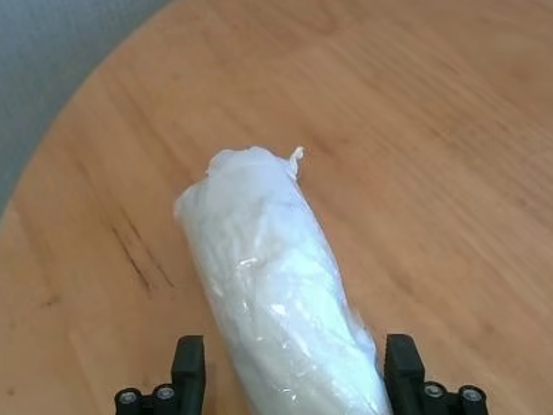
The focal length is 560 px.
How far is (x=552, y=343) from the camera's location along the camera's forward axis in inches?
7.84

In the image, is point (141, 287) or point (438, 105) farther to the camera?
point (438, 105)

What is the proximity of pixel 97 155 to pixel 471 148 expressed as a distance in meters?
0.178

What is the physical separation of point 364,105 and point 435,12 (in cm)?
9.2

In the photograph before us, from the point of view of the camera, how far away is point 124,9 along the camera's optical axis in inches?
15.91

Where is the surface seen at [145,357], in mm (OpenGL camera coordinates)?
(-48, -55, -205)

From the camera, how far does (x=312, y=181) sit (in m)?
0.253

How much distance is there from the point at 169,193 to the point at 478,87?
0.163m

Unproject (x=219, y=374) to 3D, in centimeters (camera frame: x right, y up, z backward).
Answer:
(-2.0, -6.0, -20.0)

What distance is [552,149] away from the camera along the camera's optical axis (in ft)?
0.834

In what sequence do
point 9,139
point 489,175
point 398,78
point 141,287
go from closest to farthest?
point 141,287, point 489,175, point 398,78, point 9,139

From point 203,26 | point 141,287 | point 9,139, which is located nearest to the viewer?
point 141,287

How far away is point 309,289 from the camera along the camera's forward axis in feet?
0.554

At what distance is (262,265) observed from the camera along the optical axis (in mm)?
173

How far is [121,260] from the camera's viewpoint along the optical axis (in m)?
0.233

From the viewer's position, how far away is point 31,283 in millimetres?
229

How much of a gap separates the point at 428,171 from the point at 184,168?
112 millimetres

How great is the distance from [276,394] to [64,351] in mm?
94

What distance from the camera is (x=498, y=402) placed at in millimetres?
187

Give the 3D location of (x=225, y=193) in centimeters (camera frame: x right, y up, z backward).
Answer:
(-1.8, 0.5, -19.2)

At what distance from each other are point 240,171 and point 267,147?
72 mm

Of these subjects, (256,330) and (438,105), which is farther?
(438,105)

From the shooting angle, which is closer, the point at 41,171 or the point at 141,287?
the point at 141,287
